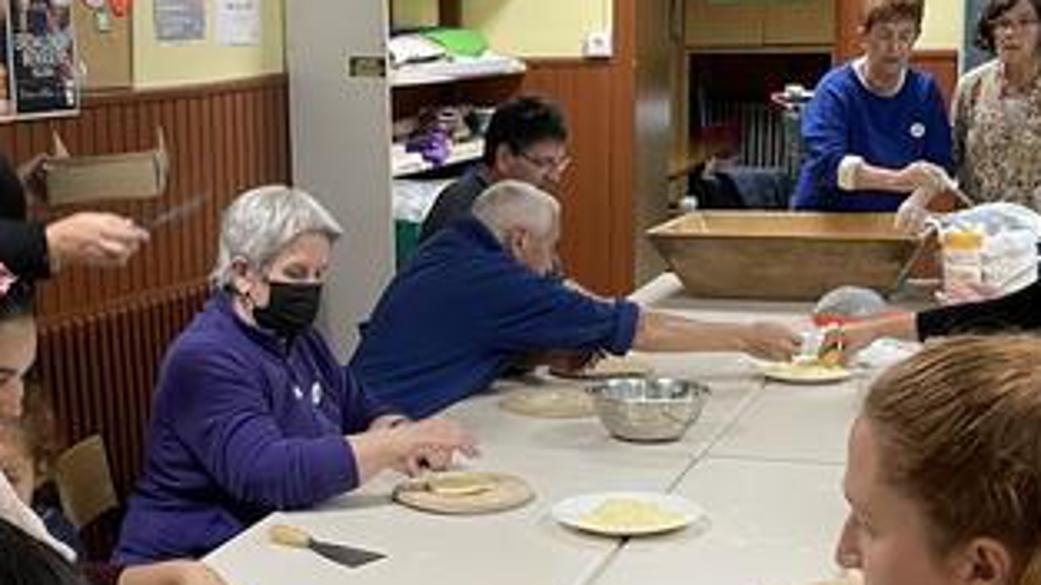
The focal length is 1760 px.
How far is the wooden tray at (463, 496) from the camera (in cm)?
284.0
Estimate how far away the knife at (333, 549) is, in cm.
260.4
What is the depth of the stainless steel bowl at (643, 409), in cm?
324.7
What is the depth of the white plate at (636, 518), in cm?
271.5
